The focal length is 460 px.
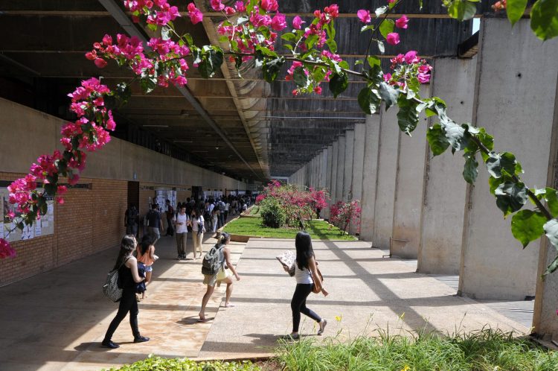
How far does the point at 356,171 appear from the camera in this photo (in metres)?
24.1

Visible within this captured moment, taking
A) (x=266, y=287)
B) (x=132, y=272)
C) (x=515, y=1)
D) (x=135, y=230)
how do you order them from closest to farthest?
(x=515, y=1), (x=132, y=272), (x=266, y=287), (x=135, y=230)

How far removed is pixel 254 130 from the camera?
23.8 m

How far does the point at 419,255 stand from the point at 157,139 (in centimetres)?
1913

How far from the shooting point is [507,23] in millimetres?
8500

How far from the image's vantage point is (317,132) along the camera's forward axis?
28.2 meters

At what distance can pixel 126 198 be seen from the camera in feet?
59.6

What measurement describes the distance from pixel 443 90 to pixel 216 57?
901 cm

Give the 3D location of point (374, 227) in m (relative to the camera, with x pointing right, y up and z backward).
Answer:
(3.61, -1.59, -17.47)

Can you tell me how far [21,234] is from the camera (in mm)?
9891

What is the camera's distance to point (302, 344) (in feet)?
16.2

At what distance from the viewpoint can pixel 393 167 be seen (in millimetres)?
17234

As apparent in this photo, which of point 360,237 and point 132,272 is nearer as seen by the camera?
point 132,272

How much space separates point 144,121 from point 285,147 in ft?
67.3

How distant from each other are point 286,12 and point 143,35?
316 centimetres

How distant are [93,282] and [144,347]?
4.90 meters

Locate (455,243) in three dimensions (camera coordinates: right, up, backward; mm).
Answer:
(4276, -1413, -11203)

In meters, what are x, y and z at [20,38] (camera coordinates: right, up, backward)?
(-5.15, 2.93, -9.23)

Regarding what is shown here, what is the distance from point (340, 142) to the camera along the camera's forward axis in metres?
28.8

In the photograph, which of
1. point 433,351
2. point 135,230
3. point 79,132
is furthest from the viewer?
point 135,230

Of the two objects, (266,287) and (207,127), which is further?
(207,127)

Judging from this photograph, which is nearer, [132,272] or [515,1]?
[515,1]

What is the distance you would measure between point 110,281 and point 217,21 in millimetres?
4871
